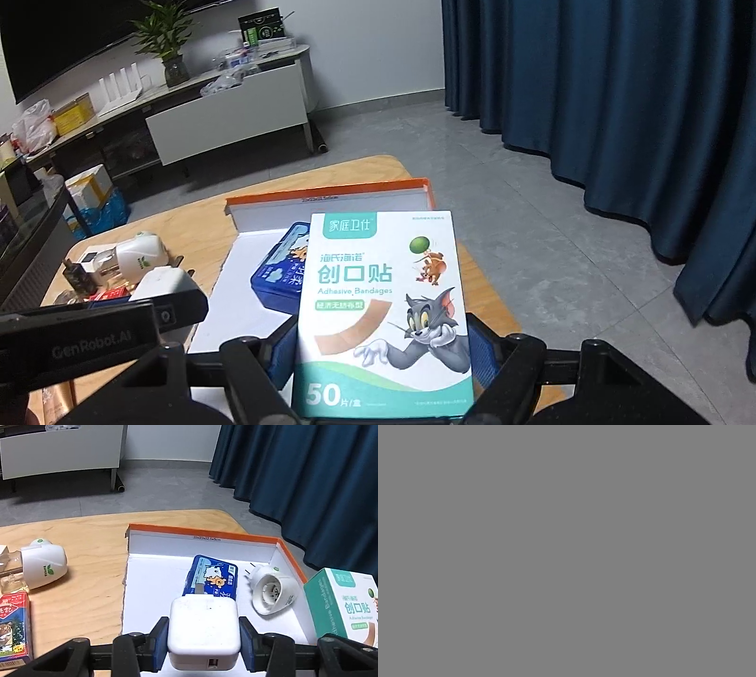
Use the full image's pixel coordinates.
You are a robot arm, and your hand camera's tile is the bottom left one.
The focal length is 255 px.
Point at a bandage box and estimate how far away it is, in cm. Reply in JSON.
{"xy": [349, 611], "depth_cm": 16.1}
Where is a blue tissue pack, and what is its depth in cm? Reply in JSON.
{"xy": [212, 578], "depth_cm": 29.3}
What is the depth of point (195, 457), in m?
1.74
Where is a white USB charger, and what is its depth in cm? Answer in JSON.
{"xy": [203, 633], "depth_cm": 13.2}
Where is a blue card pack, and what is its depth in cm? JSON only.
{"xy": [6, 633], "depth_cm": 18.6}
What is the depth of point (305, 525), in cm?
118.8
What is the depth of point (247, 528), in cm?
131.4
